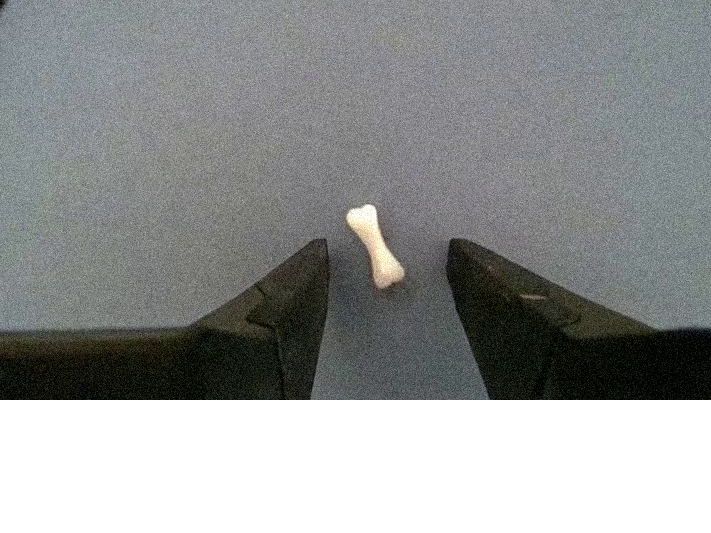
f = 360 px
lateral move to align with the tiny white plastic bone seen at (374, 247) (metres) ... left: 0.004
